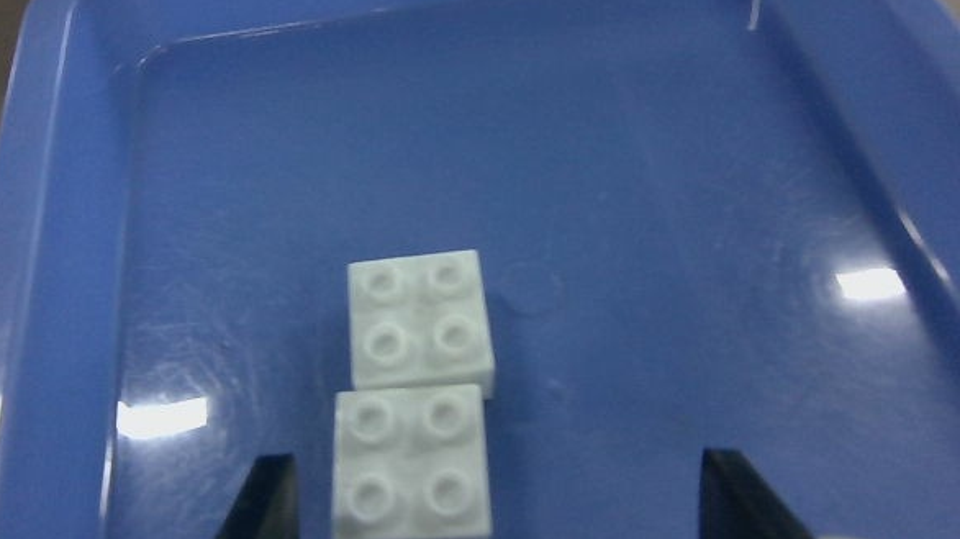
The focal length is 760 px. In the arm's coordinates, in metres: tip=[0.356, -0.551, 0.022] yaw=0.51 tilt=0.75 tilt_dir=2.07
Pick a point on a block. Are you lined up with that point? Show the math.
Block: at (412, 492)
Going straight down, the gripper lands at: (495, 479)
Offset right in the picture ≈ -0.018 m
Offset up in the picture ≈ -0.003 m
Picture right, in the arm's axes = (cos(yaw), sin(yaw)) = (cos(0.51), sin(0.51)) = (0.873, 0.488)
Picture up, in the arm's axes = (-sin(yaw), cos(yaw)) = (-0.488, 0.873)
Move = offset right * picture right + offset up * picture up = -0.018 * (0.873, 0.488) + (-0.003) * (-0.488, 0.873) = (-0.014, -0.011) m
New position = tip + move = (0.356, -0.551) + (-0.014, -0.011) = (0.342, -0.562) m
Length of the move = sqrt((-0.014)^2 + (-0.011)^2) = 0.018 m
Lined up (within 0.02 m)? 0.018 < 0.02, so yes
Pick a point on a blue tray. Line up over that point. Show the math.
Blue tray: at (659, 86)
Going straight down, the gripper lands at: (495, 479)
Offset right in the picture ≈ 0.061 m
Offset up in the picture ≈ 0.125 m
Picture right, in the arm's axes = (cos(yaw), sin(yaw)) = (cos(0.51), sin(0.51)) = (0.873, 0.488)
Picture up, in the arm's axes = (-sin(yaw), cos(yaw)) = (-0.488, 0.873)
Move = offset right * picture right + offset up * picture up = 0.061 * (0.873, 0.488) + 0.125 * (-0.488, 0.873) = (-0.008, 0.139) m
New position = tip + move = (0.356, -0.551) + (-0.008, 0.139) = (0.348, -0.412) m
Length of the move = sqrt((-0.008)^2 + 0.139^2) = 0.139 m
Lined up before the move (within 0.02 m)? 0.139 >= 0.02, so no
